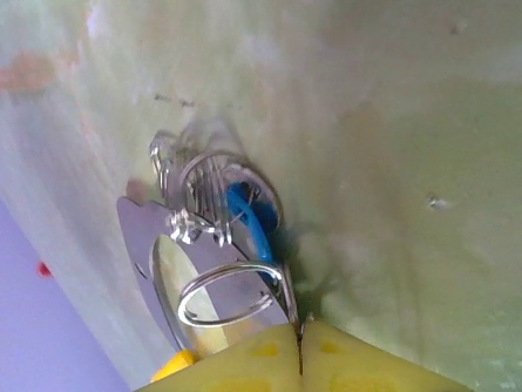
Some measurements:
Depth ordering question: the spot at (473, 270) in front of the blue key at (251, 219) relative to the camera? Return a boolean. true
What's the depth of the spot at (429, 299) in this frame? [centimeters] Its depth is about 8.0 cm.
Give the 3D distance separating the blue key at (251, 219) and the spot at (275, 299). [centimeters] roughly 2.3 cm
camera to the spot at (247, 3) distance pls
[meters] Depth: 0.076 m.
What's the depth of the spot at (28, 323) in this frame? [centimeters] 64.9 cm or so.
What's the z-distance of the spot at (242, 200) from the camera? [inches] I'd say 4.2 in.
